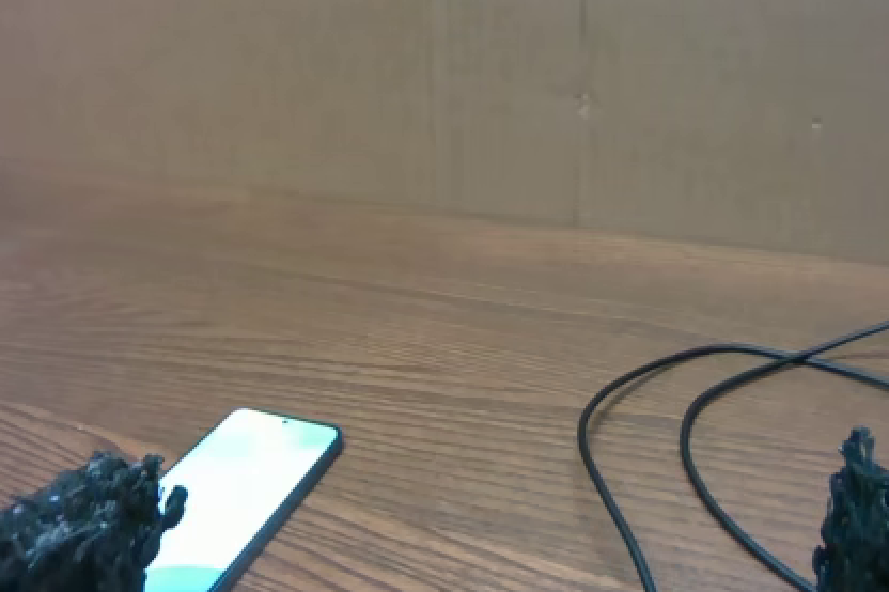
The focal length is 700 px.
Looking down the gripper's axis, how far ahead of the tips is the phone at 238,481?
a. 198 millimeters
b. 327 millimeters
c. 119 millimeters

a. 198 millimeters

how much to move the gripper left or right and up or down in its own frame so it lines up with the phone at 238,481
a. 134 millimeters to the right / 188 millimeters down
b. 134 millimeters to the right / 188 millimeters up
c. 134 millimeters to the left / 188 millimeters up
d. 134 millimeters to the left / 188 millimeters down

d. 134 millimeters to the left / 188 millimeters down

